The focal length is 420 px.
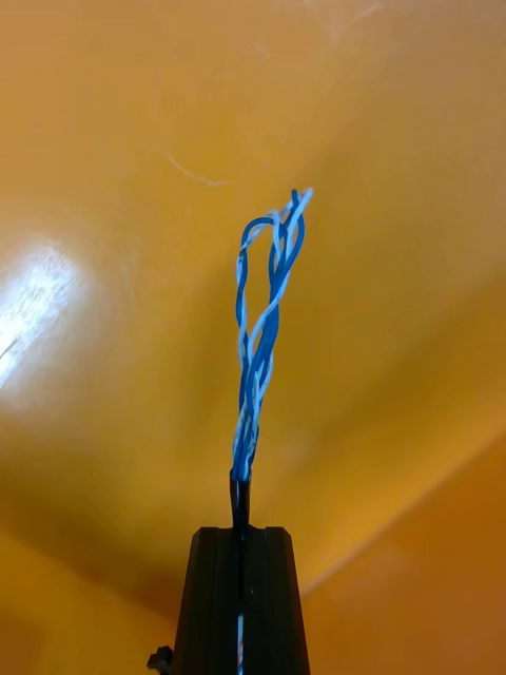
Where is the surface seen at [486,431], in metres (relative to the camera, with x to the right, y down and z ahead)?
(0.082, 0.032, 0.139)

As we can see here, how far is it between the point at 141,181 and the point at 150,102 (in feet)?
0.060

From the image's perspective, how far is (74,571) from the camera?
0.498ft

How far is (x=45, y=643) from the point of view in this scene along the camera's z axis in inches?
5.23

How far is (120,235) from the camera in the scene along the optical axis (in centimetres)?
11.0

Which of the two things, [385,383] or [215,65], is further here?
[385,383]

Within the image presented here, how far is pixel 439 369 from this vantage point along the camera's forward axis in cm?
12.9

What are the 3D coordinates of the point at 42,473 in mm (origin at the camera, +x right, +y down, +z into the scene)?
(-67, 45, 136)

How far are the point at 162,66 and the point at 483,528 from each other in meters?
0.157

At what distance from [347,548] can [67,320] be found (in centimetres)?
12.8

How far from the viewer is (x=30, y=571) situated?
14.3cm

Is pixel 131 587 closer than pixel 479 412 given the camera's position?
No

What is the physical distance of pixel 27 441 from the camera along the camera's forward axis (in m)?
0.132

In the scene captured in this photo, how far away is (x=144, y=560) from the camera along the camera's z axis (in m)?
0.153

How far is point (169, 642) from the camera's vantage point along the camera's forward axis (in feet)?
0.525

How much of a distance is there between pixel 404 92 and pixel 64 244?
94mm

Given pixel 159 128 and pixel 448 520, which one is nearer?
pixel 159 128

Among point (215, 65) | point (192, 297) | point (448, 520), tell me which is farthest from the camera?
point (448, 520)

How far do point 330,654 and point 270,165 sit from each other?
0.158 m

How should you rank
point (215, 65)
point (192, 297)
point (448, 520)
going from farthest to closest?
point (448, 520) → point (192, 297) → point (215, 65)

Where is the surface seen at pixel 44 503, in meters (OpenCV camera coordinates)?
(-0.068, 0.057, 0.141)

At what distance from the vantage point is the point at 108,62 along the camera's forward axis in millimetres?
96

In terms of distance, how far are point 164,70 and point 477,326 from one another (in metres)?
0.111
